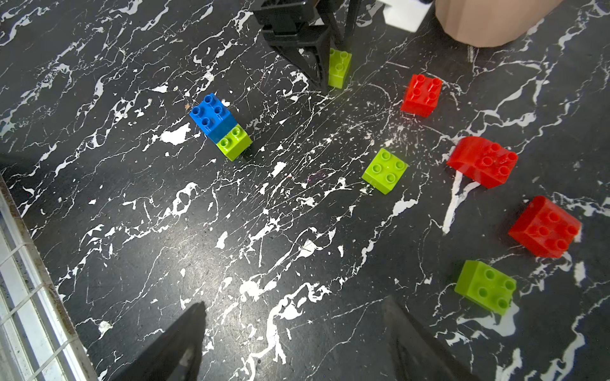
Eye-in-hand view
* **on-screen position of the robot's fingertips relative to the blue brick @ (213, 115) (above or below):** below
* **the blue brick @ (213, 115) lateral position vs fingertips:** 3.3 in left
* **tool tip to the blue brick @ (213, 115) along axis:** 6.2 in
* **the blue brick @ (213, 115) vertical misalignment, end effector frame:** 2.3 in up
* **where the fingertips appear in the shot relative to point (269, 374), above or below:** above
